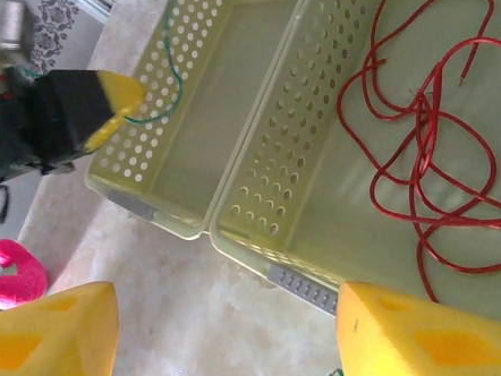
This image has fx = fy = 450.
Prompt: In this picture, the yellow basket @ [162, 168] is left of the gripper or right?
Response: Left

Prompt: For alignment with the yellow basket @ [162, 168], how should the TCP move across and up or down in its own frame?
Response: 7.2 cm to the left, 19.1 cm down

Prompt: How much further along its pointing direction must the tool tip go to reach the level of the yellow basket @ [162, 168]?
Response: 39.1 cm

